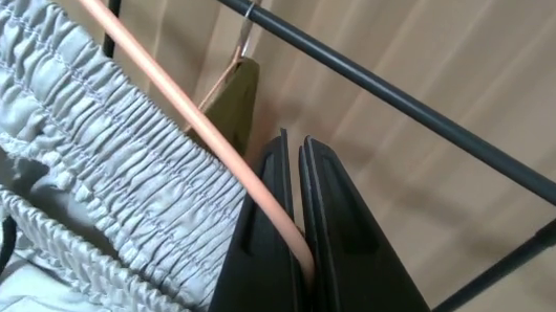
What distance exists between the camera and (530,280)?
0.813 meters

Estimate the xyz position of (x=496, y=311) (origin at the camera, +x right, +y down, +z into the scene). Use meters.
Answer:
(0.588, 0.420, 0.905)

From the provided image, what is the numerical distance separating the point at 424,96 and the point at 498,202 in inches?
11.62

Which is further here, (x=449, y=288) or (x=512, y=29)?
(x=449, y=288)

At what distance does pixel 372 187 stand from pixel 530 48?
39.7 cm

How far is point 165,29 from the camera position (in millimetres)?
740

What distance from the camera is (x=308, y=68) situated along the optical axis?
68.8cm

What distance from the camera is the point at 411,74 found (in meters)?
0.635

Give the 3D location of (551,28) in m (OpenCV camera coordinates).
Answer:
(0.422, -0.197, 0.531)

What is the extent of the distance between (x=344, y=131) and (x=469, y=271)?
1.629 ft

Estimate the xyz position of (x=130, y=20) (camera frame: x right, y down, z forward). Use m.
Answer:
(-0.334, -0.307, 0.762)

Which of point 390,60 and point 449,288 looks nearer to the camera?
point 390,60

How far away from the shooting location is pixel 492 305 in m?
0.894

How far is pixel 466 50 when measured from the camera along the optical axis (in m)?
0.584

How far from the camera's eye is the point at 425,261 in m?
0.877

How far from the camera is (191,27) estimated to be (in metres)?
0.719

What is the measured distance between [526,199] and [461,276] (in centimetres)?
28.3

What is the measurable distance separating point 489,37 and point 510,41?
0.032 m

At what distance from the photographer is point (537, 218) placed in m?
0.718

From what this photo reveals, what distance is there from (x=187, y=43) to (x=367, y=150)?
0.460 m

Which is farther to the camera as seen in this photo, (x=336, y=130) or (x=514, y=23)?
(x=336, y=130)
